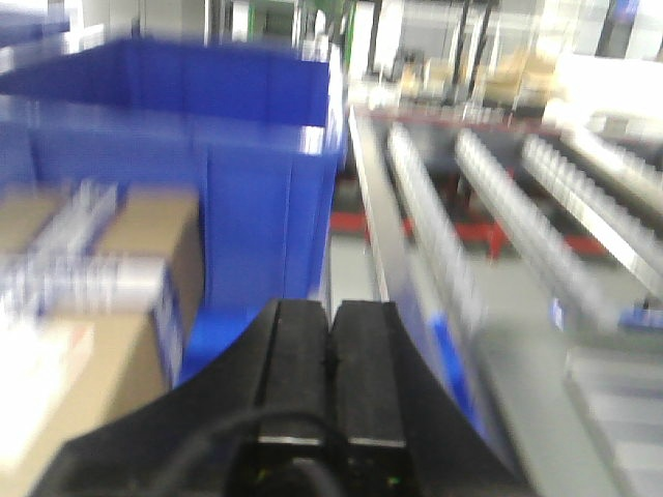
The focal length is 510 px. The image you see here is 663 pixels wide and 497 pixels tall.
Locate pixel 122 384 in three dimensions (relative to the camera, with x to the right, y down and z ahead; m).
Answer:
(-0.099, 0.080, 0.259)

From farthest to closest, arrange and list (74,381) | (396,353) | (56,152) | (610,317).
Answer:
(610,317) > (56,152) > (74,381) > (396,353)

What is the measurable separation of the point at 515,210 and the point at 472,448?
29.54 inches

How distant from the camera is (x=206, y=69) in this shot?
0.812 m

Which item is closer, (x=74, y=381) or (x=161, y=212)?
(x=74, y=381)

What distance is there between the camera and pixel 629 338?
489mm

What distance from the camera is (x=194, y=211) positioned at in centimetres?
40.1

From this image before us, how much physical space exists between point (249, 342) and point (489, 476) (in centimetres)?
4.9

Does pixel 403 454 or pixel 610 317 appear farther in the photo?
pixel 610 317

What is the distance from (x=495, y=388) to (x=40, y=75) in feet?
1.808

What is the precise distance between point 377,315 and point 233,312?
0.386 metres

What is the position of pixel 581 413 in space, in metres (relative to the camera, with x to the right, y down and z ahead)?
(0.211, 0.152, 0.415)

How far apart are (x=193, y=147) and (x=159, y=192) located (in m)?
0.047

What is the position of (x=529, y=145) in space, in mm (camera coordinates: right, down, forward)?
(446, -170, 1090)

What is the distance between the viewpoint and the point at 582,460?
37.1cm

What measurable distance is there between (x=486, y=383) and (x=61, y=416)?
0.328 m

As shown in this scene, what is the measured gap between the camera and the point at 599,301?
1.780ft

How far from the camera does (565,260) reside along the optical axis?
64.2cm

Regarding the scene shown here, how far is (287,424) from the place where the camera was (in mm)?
74

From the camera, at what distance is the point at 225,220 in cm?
41.9

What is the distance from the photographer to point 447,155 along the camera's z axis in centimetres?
99.5

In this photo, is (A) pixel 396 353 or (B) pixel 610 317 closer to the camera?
(A) pixel 396 353

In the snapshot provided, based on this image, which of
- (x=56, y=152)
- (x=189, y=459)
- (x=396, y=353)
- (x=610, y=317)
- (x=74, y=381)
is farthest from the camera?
(x=610, y=317)
